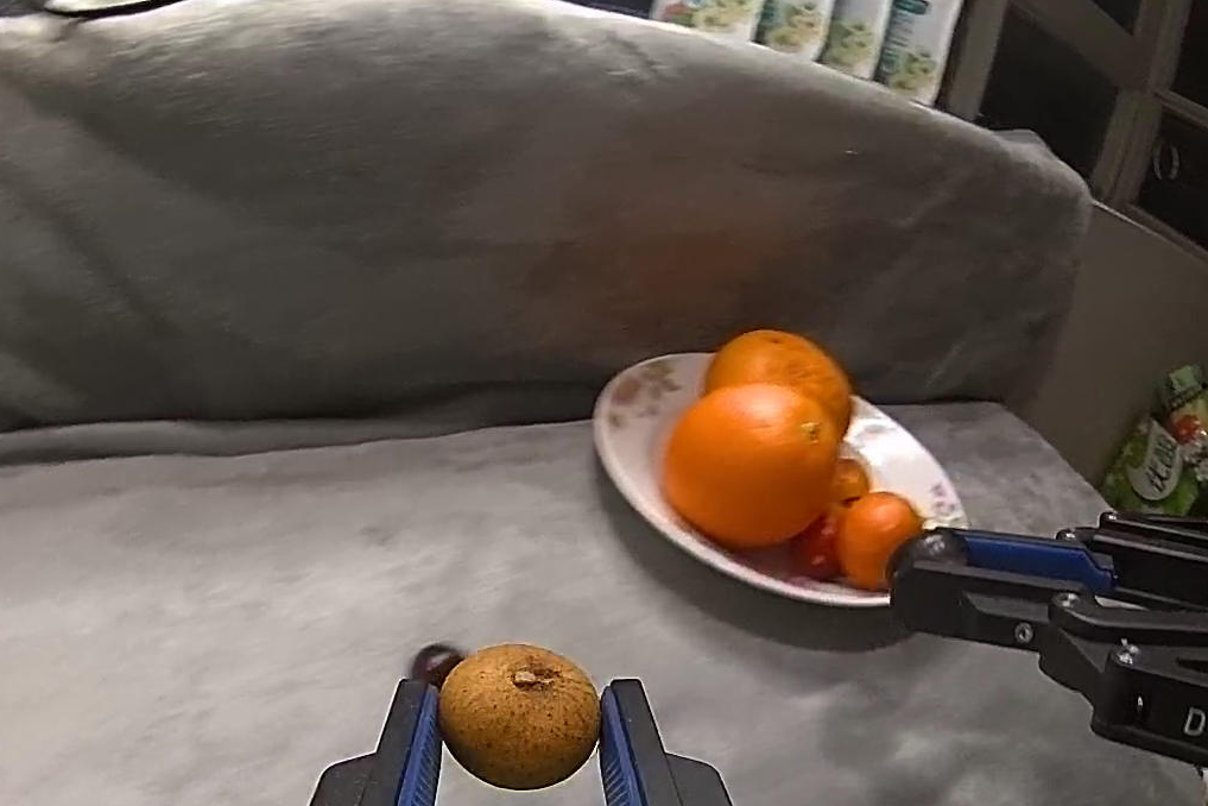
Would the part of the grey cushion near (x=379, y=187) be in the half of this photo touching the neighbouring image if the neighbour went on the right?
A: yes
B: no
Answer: B: no
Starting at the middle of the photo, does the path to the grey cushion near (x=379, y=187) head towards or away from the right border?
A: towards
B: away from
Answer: B: away from
